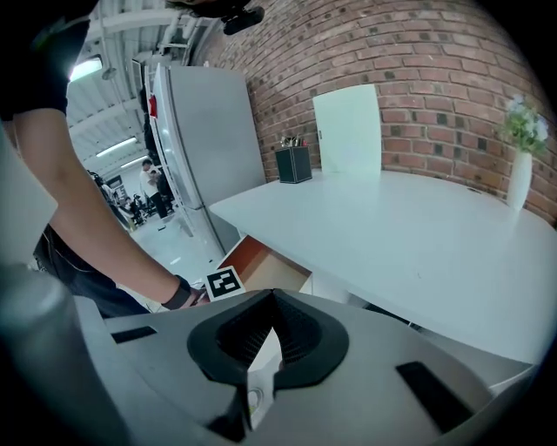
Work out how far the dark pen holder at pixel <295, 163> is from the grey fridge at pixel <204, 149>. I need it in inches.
20.5
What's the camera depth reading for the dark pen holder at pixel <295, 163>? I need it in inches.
15.3
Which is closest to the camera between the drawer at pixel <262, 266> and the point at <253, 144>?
drawer at pixel <262, 266>
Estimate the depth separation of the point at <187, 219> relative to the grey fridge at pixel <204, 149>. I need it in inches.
17.6
